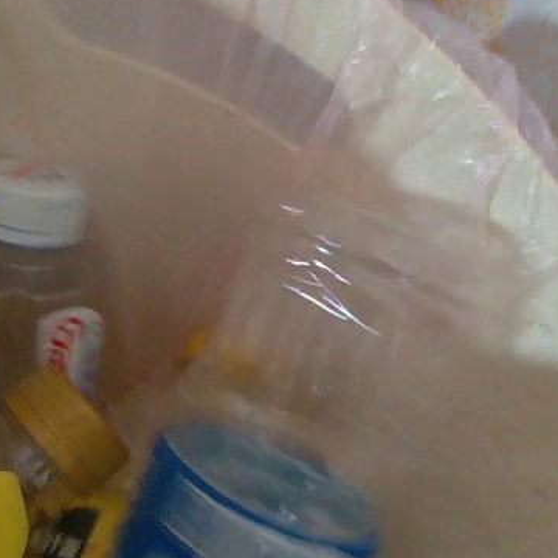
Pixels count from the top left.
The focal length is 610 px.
Estimate the bottle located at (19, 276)'s position minus the fingertip point, component-wise along the camera axes x right, y up, z backward, in centimeters.
(-8.9, 3.1, -9.8)
